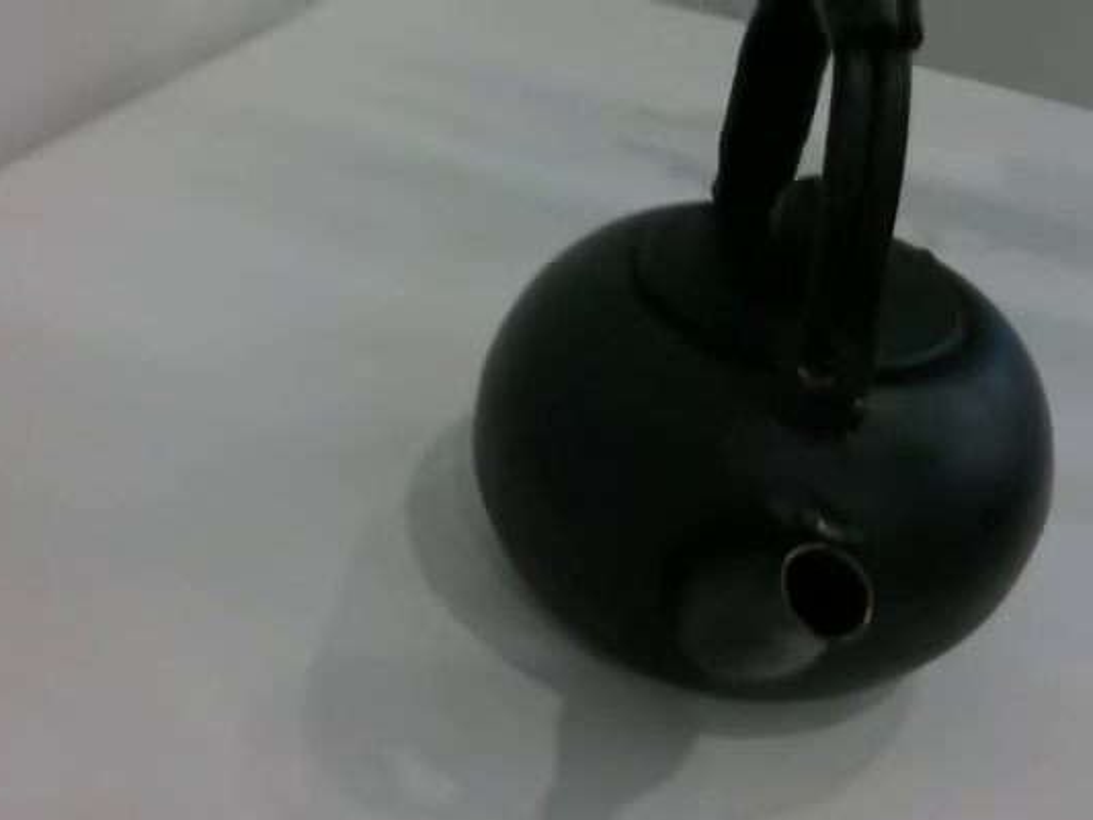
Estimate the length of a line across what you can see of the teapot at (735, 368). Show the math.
Actual size: about 12.0 cm
Edge pixels: (472, 453), (980, 291)
Size in the image = sqrt((980 - 472)^2 + (453 - 291)^2) = 533 px
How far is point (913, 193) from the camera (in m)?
0.53
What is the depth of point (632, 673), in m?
0.30
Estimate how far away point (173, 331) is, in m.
0.39
